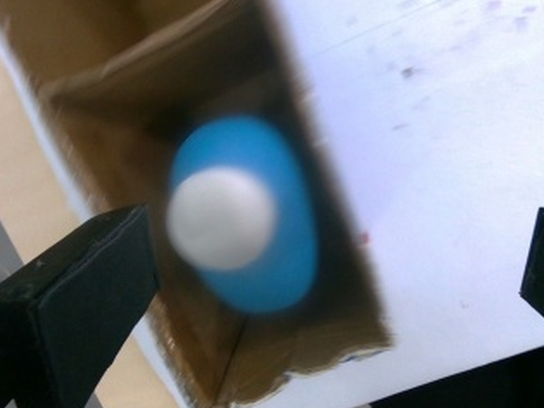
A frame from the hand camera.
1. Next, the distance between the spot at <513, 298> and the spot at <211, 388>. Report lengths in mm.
about 260mm
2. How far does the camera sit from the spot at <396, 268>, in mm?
about 309mm
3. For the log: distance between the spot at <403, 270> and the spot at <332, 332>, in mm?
about 162mm
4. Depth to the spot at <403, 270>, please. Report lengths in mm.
about 308mm
